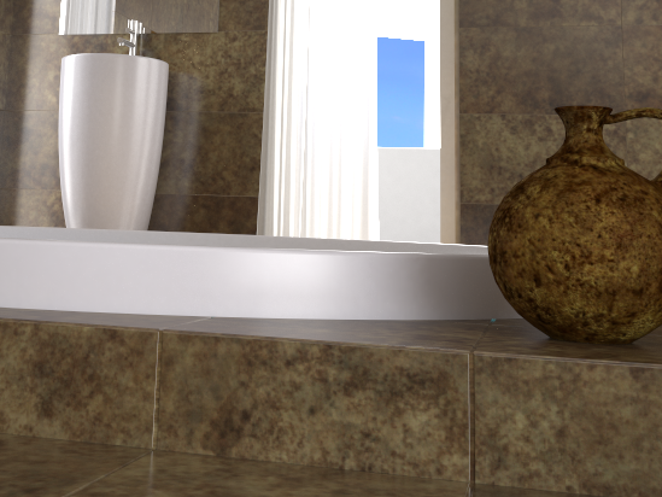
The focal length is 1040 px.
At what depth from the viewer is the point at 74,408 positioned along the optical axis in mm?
1204

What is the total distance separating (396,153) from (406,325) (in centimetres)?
562

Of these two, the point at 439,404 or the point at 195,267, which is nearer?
the point at 439,404

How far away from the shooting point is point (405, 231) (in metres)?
6.94

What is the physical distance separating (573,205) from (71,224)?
333cm

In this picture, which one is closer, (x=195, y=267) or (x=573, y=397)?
(x=573, y=397)

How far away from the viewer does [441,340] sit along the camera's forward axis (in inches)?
47.6

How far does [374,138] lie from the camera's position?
14.3 feet

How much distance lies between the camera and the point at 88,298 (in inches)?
53.3

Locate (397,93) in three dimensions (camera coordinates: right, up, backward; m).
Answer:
(1.31, 2.98, -20.35)

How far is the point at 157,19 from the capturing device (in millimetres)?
4546

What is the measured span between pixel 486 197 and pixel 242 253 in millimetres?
3008

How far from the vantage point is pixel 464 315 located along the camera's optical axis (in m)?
1.51

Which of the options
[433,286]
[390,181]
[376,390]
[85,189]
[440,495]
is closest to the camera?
[440,495]

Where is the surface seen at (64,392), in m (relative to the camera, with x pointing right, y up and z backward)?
(-0.30, -0.16, -1.21)

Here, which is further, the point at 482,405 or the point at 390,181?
the point at 390,181

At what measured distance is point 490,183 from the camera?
4281 mm

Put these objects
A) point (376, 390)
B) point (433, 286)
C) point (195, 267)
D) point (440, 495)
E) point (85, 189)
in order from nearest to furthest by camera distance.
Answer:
point (440, 495)
point (376, 390)
point (195, 267)
point (433, 286)
point (85, 189)

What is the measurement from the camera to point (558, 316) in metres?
1.23

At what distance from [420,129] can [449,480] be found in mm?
19655

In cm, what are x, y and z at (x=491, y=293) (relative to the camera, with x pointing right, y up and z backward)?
(22, -6, -154)

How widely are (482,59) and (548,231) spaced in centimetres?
318

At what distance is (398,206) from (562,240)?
5.76m
